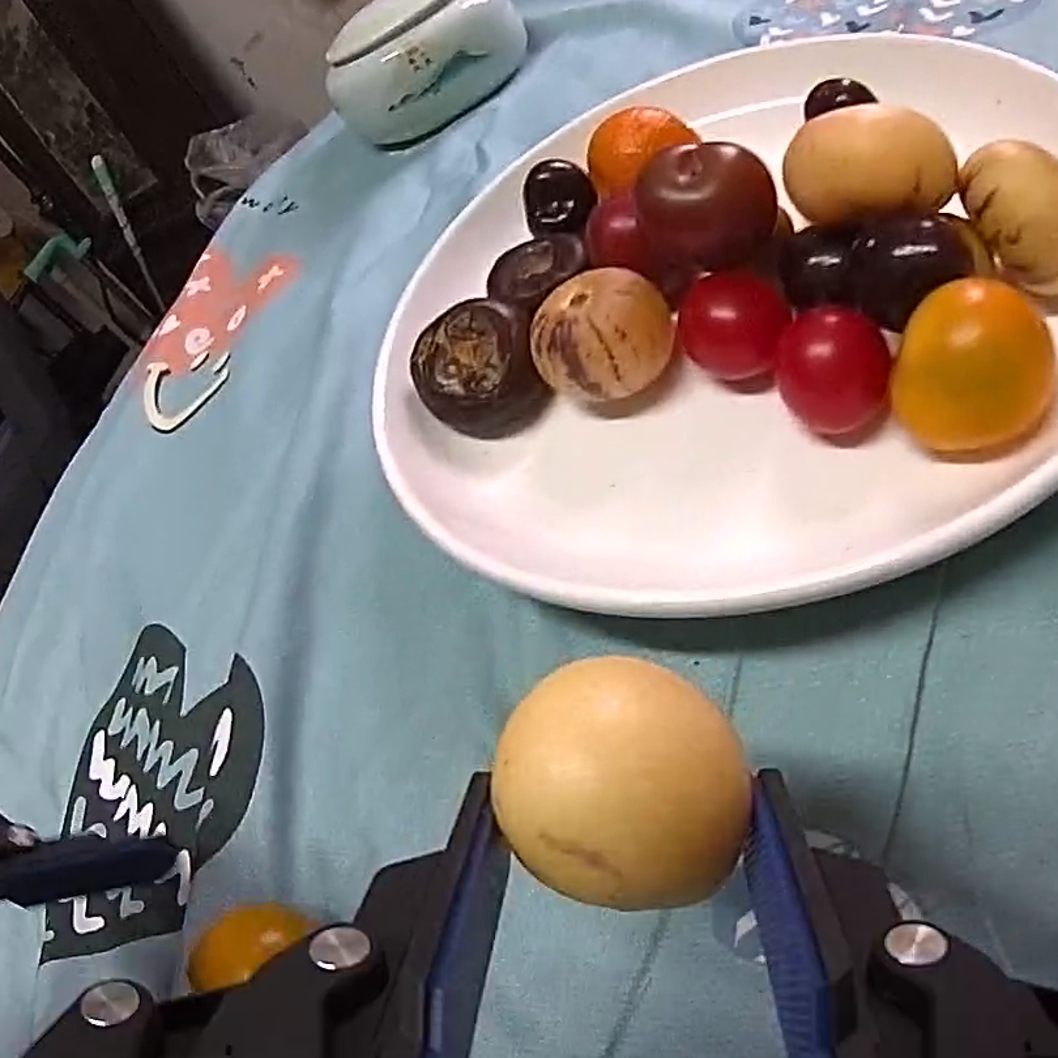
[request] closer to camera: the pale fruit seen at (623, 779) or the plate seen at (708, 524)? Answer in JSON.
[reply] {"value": "pale fruit"}
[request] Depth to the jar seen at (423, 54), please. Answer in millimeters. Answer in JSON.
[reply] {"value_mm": 394}
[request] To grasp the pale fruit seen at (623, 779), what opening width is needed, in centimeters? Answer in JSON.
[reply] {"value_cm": 3.6}
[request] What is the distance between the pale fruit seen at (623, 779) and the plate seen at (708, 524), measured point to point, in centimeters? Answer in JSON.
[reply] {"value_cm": 11.7}
